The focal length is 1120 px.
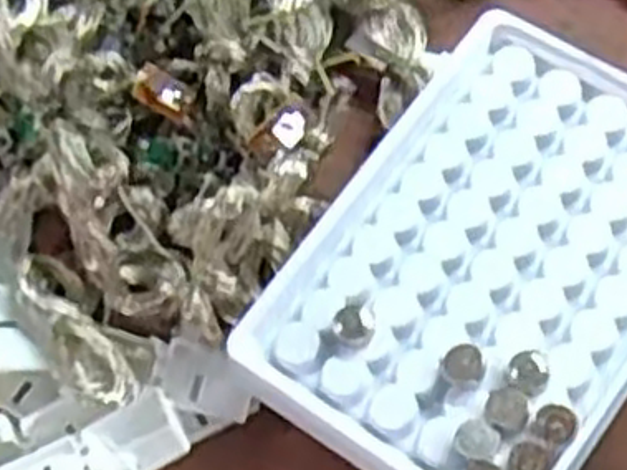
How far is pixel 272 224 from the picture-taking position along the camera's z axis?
32.7 cm

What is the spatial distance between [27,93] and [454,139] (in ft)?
0.407

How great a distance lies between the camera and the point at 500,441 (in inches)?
10.91

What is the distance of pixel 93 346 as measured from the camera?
1.066 ft

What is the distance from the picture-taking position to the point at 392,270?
0.308 metres

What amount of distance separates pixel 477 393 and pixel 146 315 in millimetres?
110

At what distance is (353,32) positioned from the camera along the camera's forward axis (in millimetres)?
378

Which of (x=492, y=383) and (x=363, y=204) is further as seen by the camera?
(x=363, y=204)

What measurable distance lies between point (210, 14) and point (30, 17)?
0.054m

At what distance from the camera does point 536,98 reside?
32.3 cm

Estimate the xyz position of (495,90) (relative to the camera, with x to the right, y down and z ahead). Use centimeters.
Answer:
(5.3, -4.2, 32.6)

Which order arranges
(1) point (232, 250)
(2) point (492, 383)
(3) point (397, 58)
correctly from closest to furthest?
(2) point (492, 383), (1) point (232, 250), (3) point (397, 58)

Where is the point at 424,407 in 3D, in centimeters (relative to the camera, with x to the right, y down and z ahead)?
(2.9, 4.5, 28.9)

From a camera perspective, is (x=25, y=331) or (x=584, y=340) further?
(x=25, y=331)

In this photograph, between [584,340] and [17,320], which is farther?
[17,320]

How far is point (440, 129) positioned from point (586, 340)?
0.076m

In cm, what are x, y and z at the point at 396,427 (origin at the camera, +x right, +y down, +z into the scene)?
(2.2, 5.0, 28.9)

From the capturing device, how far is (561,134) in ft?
1.036

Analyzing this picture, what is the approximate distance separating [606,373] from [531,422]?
26mm

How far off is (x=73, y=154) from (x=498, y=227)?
120 mm

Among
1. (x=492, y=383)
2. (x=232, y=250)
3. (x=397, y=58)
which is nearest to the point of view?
(x=492, y=383)

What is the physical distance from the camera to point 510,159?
316 mm

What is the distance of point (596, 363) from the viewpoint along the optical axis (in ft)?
0.940
